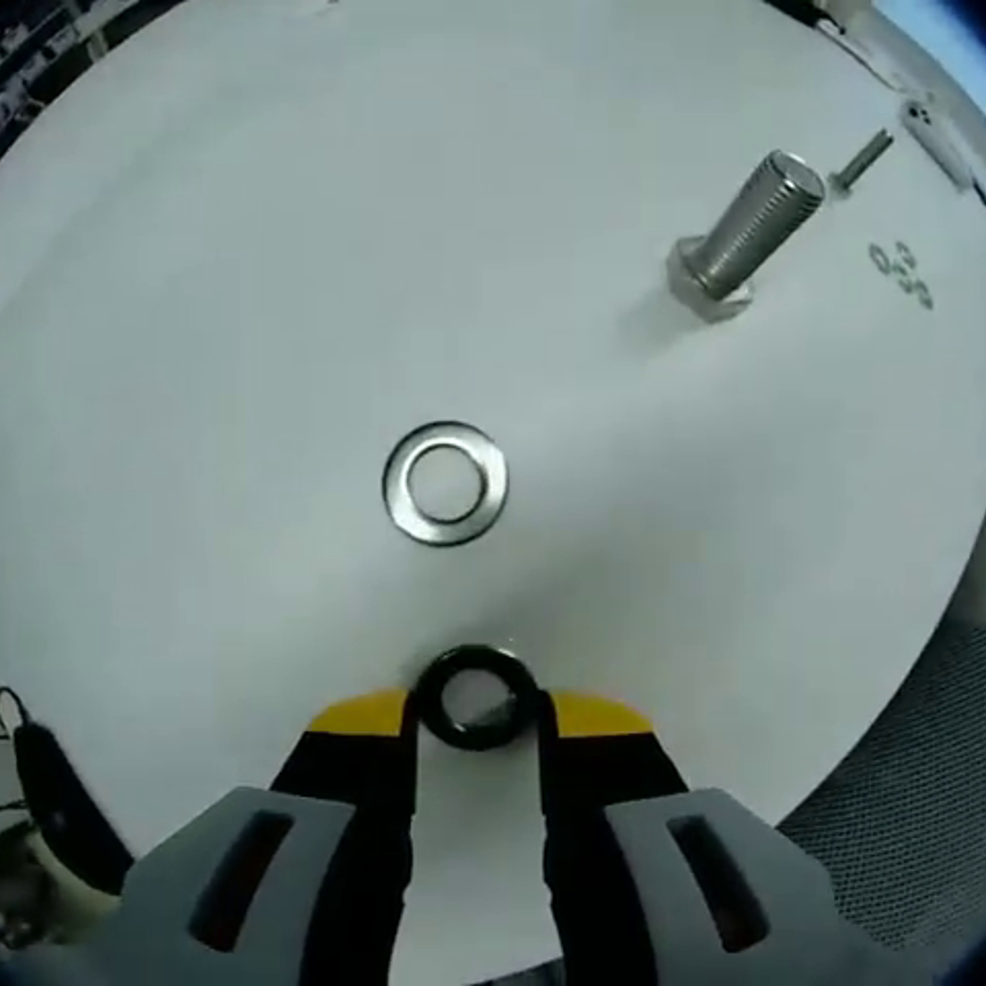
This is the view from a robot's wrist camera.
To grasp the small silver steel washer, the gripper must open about 0.037 meters.
